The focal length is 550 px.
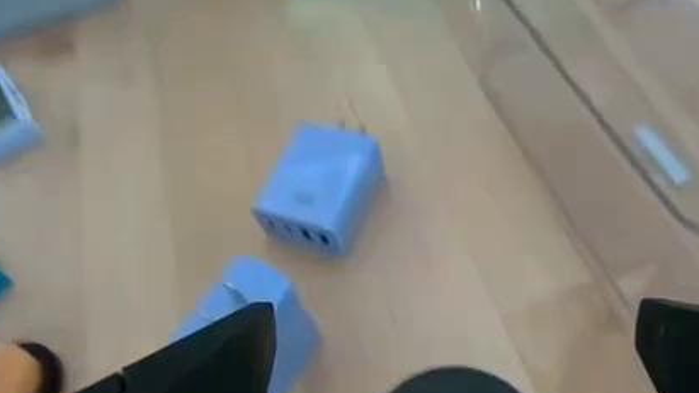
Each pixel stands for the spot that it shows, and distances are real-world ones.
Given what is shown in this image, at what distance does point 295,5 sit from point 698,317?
35.6 cm

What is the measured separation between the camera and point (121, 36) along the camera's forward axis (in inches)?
15.87

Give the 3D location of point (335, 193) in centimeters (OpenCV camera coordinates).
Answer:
(-0.6, -0.1, 26.5)

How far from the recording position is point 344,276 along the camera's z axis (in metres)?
0.27

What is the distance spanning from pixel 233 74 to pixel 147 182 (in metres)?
0.09

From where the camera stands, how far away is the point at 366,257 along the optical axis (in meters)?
0.27

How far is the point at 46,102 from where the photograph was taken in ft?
1.24

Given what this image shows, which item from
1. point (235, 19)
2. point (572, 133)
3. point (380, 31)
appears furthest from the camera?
point (235, 19)

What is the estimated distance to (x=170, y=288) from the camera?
11.13 inches

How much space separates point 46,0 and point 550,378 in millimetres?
405

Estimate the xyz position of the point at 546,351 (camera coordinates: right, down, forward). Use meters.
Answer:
(0.086, 0.067, 0.229)

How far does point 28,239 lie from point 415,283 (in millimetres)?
212

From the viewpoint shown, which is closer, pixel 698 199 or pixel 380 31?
pixel 698 199

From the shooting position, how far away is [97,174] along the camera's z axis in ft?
1.10

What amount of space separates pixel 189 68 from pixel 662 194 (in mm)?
292

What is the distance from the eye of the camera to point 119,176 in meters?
0.33

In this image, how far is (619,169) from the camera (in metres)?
0.27

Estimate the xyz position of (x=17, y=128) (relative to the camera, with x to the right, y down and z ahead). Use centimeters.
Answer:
(-19.3, -3.9, 35.0)

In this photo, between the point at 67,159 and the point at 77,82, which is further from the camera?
the point at 77,82

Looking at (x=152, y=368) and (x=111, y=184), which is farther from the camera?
(x=111, y=184)

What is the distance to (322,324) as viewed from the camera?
257 millimetres

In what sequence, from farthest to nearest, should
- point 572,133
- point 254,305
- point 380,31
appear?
point 380,31 → point 572,133 → point 254,305

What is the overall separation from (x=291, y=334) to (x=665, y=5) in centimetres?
30.3
